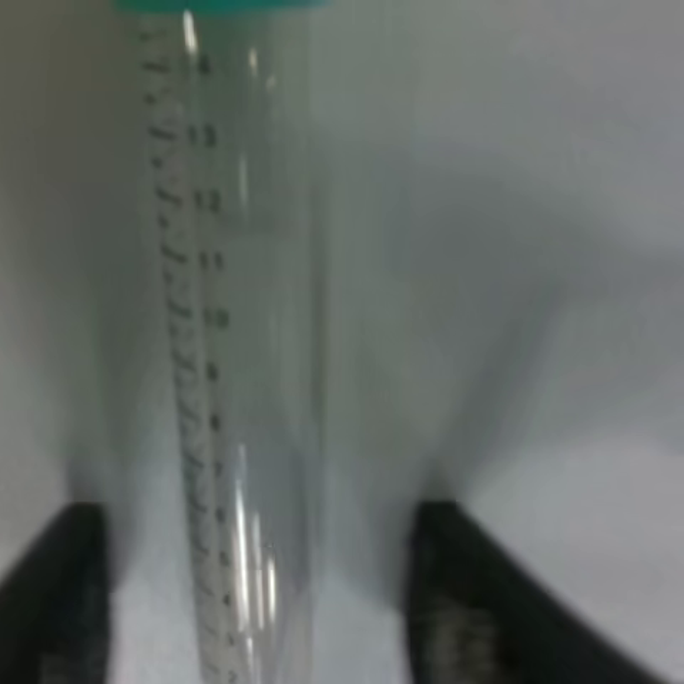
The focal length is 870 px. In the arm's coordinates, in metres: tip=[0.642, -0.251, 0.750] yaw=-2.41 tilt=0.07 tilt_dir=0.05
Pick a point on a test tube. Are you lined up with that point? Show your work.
Test tube: at (228, 356)
Going straight down, the gripper lands at: (248, 550)
Error right in the image ≈ -0.004 m
Error up in the image ≈ 0.029 m
Image right, in the arm's axes = (cos(yaw), sin(yaw)) = (cos(-2.41), sin(-2.41)) = (-0.744, -0.668)
Image up, in the arm's axes = (-sin(yaw), cos(yaw)) = (0.668, -0.744)
Move = error right × image right + error up × image up = -0.004 × (-0.744, -0.668) + 0.029 × (0.668, -0.744) = (0.022, -0.019) m
New position = tip + move = (0.642, -0.251) + (0.022, -0.019) = (0.664, -0.270) m
Length of the move = √(0.022² + (-0.019)²) = 0.029 m
Lined up (within 0.02 m)? 0.029 ≥ 0.02, so no
